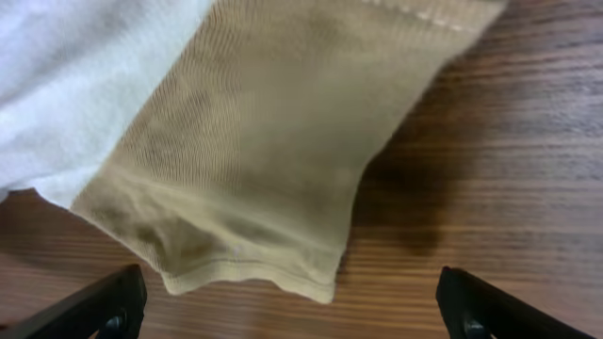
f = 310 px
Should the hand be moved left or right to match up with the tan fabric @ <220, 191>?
left

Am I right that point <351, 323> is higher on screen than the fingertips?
no

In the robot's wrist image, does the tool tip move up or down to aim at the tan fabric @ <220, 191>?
up

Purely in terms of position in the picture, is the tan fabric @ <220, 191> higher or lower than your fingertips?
higher

